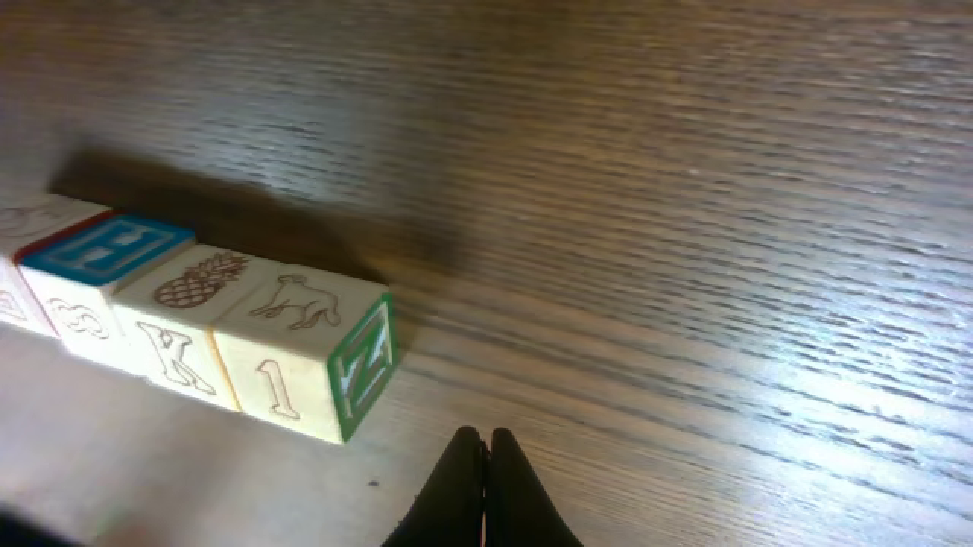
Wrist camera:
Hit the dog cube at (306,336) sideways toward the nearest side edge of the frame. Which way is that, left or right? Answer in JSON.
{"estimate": "left"}
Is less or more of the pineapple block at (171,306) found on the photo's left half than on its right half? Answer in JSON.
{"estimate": "more"}
